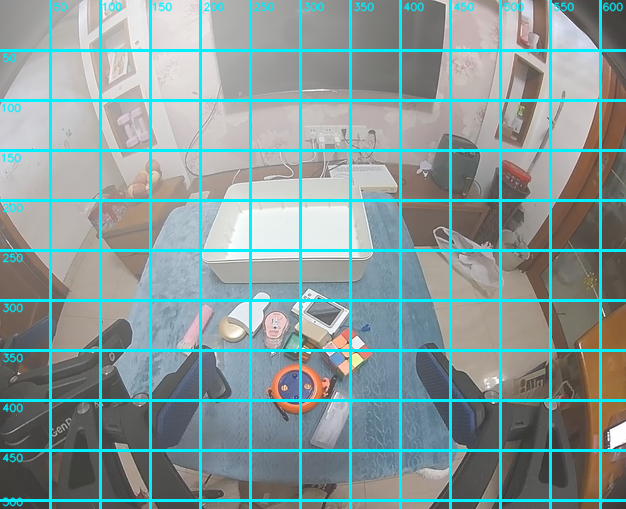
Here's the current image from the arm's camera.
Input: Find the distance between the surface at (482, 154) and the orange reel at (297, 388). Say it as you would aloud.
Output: One hundred fifty-eight centimetres
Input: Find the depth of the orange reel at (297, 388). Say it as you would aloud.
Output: Thirty-three centimetres
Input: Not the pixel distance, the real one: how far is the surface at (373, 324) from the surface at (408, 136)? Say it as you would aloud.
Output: One hundred twenty-two centimetres
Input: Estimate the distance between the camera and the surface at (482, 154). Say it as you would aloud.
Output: One hundred eight centimetres
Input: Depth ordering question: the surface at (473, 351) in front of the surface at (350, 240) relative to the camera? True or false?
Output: False
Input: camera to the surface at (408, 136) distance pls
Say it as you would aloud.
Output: One hundred fourteen centimetres
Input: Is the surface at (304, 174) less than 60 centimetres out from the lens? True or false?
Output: False
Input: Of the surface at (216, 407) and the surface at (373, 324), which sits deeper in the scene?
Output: The surface at (373, 324)
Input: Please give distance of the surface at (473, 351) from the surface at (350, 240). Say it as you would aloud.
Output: Ninety-nine centimetres
